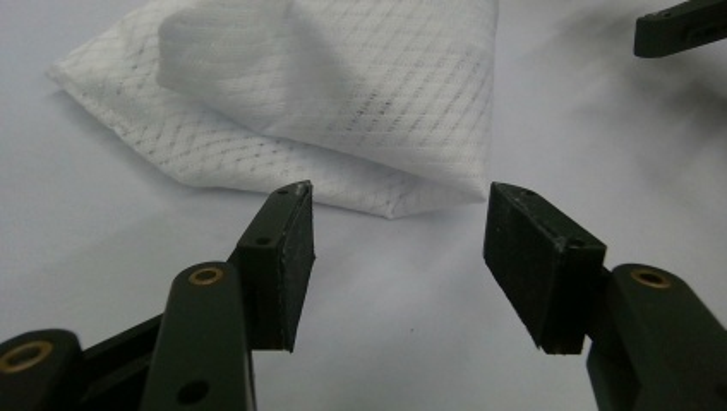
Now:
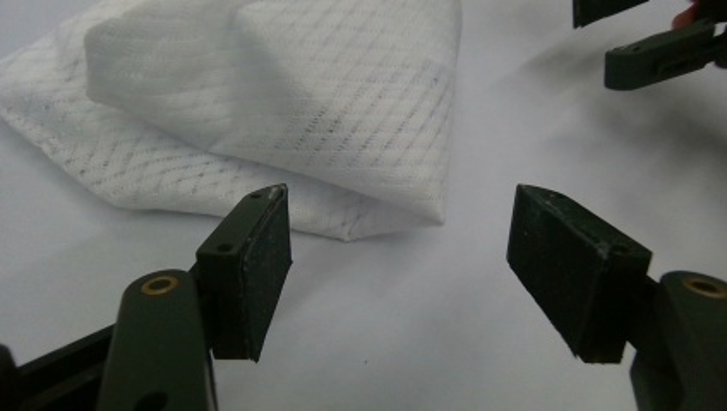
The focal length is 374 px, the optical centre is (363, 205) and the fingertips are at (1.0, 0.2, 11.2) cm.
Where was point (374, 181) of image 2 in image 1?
[421, 160]
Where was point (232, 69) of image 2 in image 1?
[287, 55]
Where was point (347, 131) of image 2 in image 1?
[397, 112]
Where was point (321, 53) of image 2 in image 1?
[373, 40]
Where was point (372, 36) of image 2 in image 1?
[420, 23]
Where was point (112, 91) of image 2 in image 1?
[181, 76]
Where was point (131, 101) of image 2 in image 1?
[196, 86]
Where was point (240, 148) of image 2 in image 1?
[294, 129]
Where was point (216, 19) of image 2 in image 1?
[276, 8]
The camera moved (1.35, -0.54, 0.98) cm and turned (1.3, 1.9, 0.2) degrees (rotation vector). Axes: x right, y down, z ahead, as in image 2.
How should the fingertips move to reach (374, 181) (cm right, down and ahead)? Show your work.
Same point in image 1: (421, 160)
Lens distortion: small
Corrected for the turn = (421, 160) rotated by (-1.3, -1.9, -0.2) degrees = (408, 169)
Disparity in x = 408 - 374 = 34 px
Pixels from centre = 408 - 363 = 45 px
Depth = (focal length * move right - pixels from centre * move ahead) / disparity = (374 * 1.35 - 45 * 0.98) / 34 = (504.9 - 44.1) / 34 = 460.8 / 34 = 13.6 cm
Right of the camera = (x - centre x) * depth / focal length = (374 - 363) * 13.6 / 374 = 0.4 cm
Down from the camera = (y - centre y) * depth / focal length = (181 - 205) * 13.6 / 374 = -0.9 cm
From the fingertips = (right, down, depth) - fingertips = (0.4, -0.9, 13.6) - (1.0, 0.2, 11.2) = (-0.6, -1.1, 2.4) cm
Would closing now pinch that exact spot? no
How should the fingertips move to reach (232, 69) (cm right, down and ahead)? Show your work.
Same point in image 1: (287, 55)
Lens distortion: small
Corrected for the turn = (287, 55) rotated by (-1.3, -1.9, -0.2) degrees = (274, 64)
Disparity in x = 274 - 232 = 42 px
Pixels from centre = 274 - 363 = -89 px
Depth = (focal length * move right - pixels from centre * move ahead) / disparity = (374 * 1.35 - (-89) * 0.98) / 42 = (504.9 - (-87.22)) / 42 = 592.12 / 42 = 14.1 cm
Right of the camera = (x - centre x) * depth / focal length = (232 - 363) * 14.1 / 374 = -4.9 cm
Down from the camera = (y - centre y) * depth / focal length = (69 - 205) * 14.1 / 374 = -5.1 cm
From the fingertips = (right, down, depth) - fingertips = (-4.9, -5.1, 14.1) - (1.0, 0.2, 11.2) = (-5.9, -5.3, 2.9) cm
Would closing now pinch that exact spot? no
